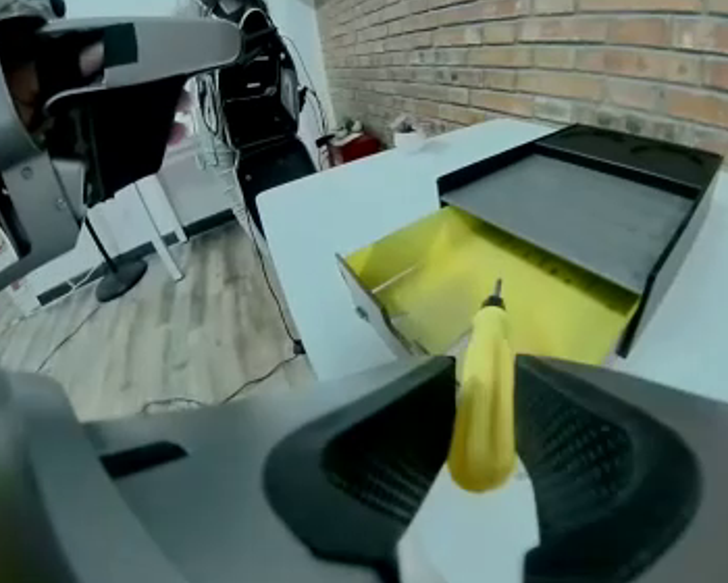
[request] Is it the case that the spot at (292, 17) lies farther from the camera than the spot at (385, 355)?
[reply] yep
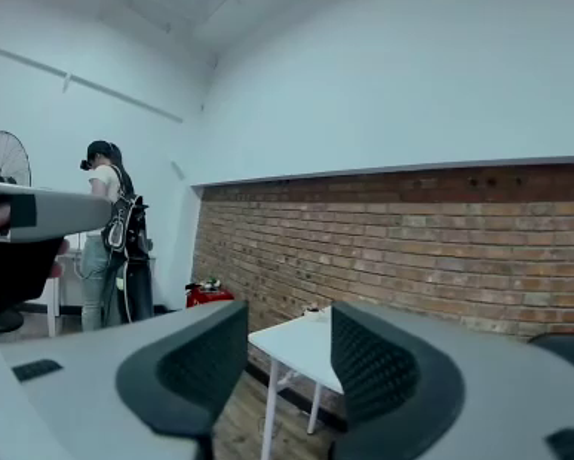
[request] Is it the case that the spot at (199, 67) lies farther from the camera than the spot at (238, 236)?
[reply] yep
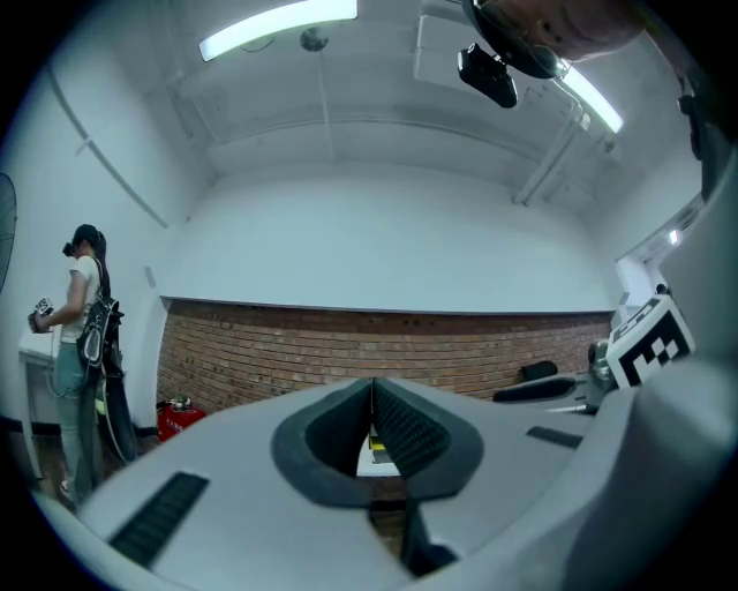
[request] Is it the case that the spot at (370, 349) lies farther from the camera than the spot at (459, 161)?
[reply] nope
